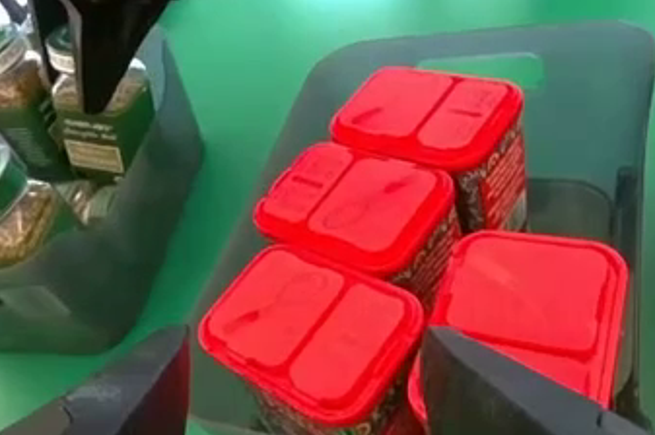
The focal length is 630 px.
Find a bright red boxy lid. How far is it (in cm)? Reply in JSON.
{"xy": [311, 327], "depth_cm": 19.3}
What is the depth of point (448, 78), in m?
0.25
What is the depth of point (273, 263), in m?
0.22
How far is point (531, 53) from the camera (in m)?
0.27
